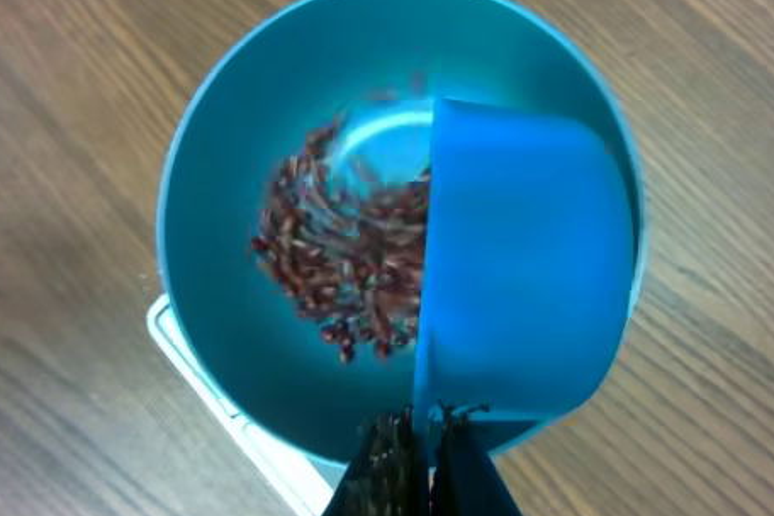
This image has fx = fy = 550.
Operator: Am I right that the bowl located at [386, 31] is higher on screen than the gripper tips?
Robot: Yes.
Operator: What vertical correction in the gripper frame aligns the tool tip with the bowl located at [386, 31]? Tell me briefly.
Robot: Shift 5.7 centimeters up.
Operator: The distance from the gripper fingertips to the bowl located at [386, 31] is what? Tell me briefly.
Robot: Estimated at 16.3 centimeters.
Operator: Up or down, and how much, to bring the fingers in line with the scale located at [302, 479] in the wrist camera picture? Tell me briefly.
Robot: 15.0 centimeters down relative to the gripper axis.
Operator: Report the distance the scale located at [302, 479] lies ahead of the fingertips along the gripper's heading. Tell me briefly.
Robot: Close to 12.6 centimeters.
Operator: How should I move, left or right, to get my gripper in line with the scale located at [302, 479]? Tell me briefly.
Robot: Hmm, left.
